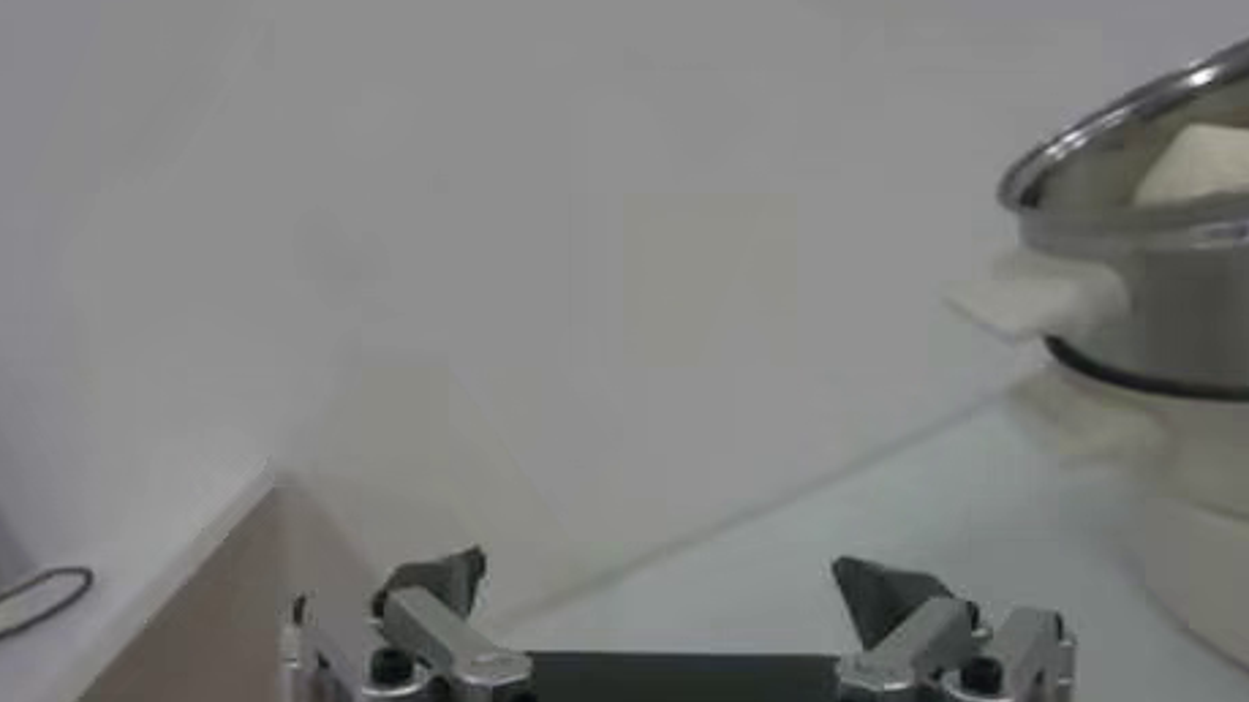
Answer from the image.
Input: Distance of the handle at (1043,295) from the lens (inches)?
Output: 13.8 inches, roughly.
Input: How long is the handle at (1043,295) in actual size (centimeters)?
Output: Roughly 6.7 centimeters at its longest.
